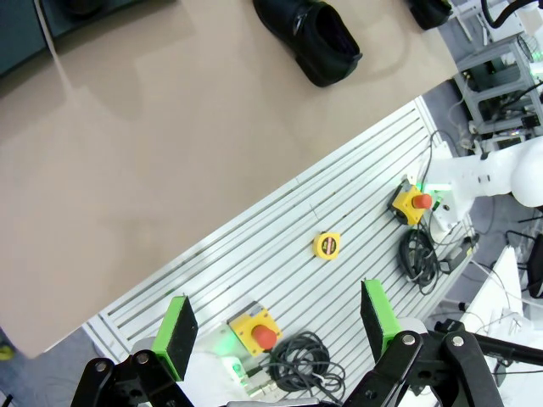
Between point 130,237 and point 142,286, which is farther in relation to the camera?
point 142,286

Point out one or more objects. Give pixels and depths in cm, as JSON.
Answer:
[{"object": "slatted panel", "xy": [280, 230], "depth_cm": 63.8}, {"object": "tape measure", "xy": [327, 244], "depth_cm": 65.9}]

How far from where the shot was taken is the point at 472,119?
2.19 meters

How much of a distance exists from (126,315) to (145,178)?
0.28m

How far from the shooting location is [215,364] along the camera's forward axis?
52.9cm

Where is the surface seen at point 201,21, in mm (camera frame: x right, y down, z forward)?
(-117, -307, 436)

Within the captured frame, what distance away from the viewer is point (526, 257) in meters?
2.60

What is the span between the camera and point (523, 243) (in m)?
2.58

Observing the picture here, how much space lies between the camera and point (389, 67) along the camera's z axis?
0.60 metres

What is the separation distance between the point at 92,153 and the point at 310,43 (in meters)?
0.37

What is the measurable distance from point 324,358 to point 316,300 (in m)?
0.14

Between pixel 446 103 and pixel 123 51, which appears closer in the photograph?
pixel 123 51

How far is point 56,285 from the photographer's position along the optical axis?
0.34m

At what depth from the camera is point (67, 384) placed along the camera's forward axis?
1.09m

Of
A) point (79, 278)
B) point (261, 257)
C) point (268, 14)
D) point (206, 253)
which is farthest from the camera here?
point (261, 257)

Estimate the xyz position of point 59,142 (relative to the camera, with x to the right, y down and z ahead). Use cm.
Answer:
(-29.7, -9.1, 35.2)

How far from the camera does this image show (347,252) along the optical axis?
707 mm

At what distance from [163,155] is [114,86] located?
0.13m
